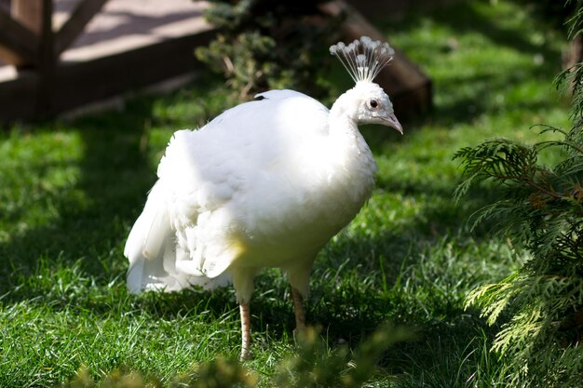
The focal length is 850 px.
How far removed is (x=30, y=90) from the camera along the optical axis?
6598mm

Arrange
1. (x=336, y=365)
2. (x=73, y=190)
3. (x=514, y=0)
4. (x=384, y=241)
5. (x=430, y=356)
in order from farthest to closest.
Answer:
(x=514, y=0), (x=73, y=190), (x=384, y=241), (x=430, y=356), (x=336, y=365)

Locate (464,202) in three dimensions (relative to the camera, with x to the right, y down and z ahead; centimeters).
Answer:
(103, 5, 509)

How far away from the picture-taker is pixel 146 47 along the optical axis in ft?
24.4

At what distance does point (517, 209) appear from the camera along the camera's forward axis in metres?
2.81

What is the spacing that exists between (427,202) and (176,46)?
3.49m

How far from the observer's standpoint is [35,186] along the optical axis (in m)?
5.51

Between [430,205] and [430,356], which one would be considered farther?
[430,205]

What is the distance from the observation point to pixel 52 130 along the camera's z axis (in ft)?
21.5

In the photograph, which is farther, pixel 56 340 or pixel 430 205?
pixel 430 205

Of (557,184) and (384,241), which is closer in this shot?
(557,184)

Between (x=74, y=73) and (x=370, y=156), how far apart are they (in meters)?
4.37

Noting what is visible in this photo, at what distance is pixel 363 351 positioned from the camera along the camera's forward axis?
6.72 ft

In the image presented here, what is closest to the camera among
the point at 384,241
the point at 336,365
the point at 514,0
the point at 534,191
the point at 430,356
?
the point at 336,365

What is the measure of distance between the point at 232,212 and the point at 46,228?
2.02 metres

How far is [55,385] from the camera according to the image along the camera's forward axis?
3.07 metres

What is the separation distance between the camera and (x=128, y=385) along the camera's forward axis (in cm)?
206

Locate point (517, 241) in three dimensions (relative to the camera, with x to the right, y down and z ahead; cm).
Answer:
(73, 15, 276)

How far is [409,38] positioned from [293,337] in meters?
6.20

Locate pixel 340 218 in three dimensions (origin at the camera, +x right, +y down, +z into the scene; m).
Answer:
(0.18, 0.09, 3.08)

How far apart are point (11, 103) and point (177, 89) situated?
160 centimetres

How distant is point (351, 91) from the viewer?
3.20 metres

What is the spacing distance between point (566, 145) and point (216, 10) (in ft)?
9.05
